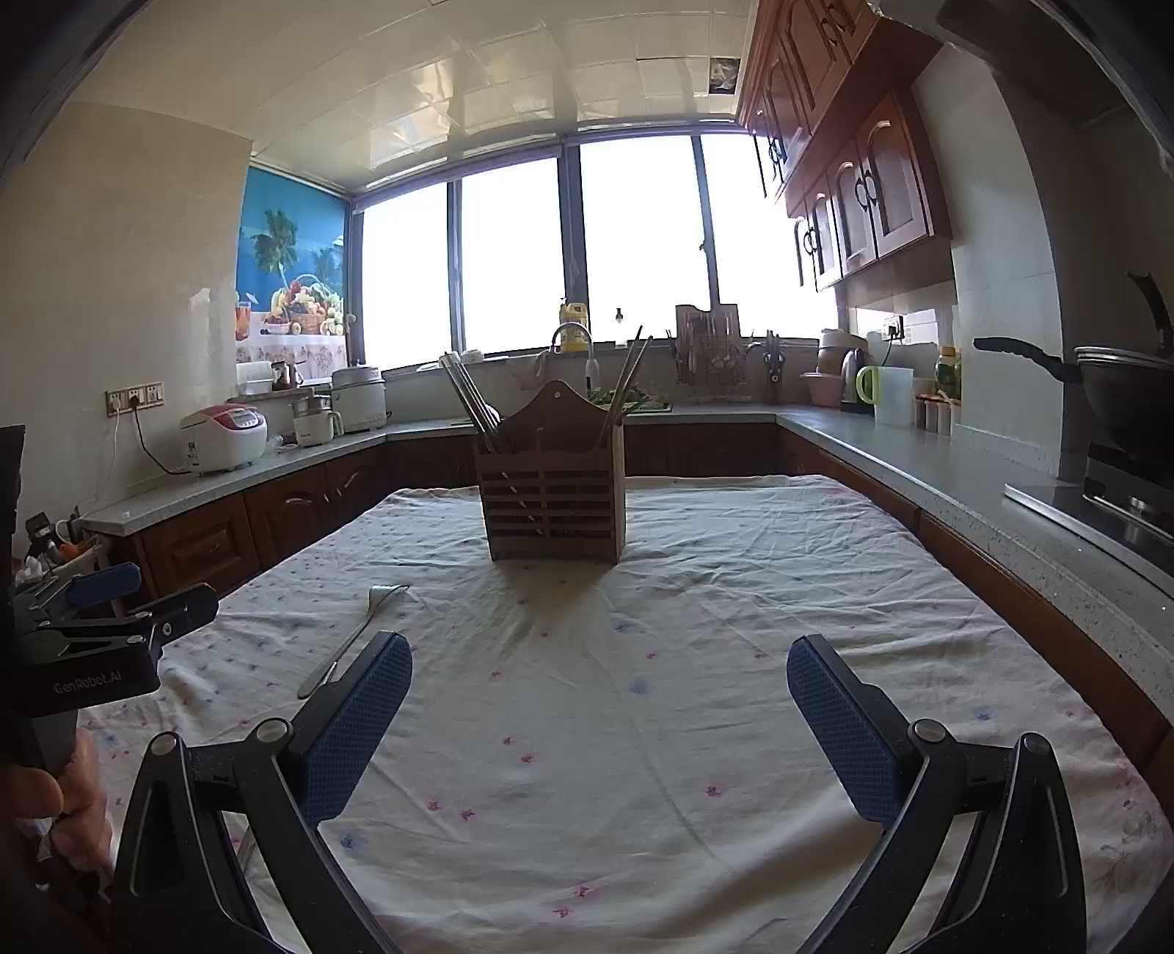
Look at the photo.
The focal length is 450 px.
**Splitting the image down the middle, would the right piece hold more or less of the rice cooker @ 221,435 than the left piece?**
Less.

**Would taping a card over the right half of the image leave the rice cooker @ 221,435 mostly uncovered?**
Yes.

